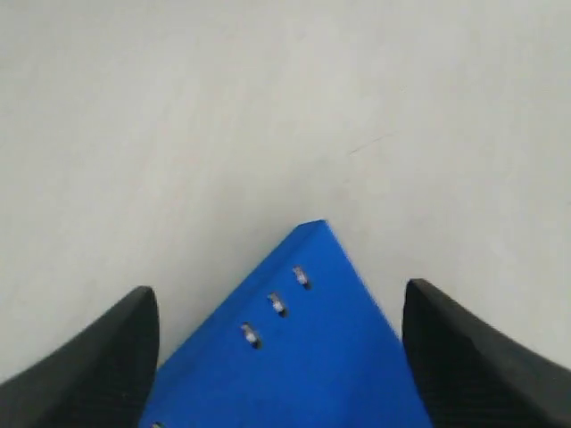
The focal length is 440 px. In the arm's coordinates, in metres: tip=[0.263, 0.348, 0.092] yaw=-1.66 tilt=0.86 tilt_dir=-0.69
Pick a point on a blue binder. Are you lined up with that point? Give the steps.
Blue binder: at (298, 349)
Going straight down, the gripper lands at: (151, 321)
Gap right in the image ≈ 0.065 m
Gap up in the image ≈ -0.012 m
Image right, in the arm's axes = (cos(yaw), sin(yaw)) = (cos(-1.66), sin(-1.66)) = (-0.089, -0.996)
Image up, in the arm's axes = (-sin(yaw), cos(yaw)) = (0.996, -0.089)
Move = gap right × image right + gap up × image up = 0.065 × (-0.089, -0.996) + (-0.012) × (0.996, -0.089) = (-0.018, -0.064) m
Goal = tip + move = (0.263, 0.348) + (-0.018, -0.064) = (0.245, 0.284) m
Length of the move = √((-0.018)² + (-0.064)²) = 0.066 m
Lined up (within 0.02 m)? 0.066 ≥ 0.02, so no
